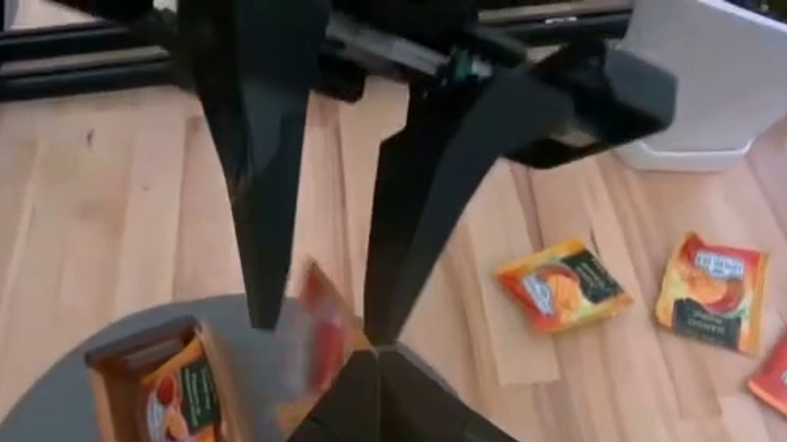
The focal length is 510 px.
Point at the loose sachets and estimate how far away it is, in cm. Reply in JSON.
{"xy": [562, 284], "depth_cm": 36.3}
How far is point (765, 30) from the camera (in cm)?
28.1
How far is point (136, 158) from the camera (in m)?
0.449
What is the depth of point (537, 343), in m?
0.355
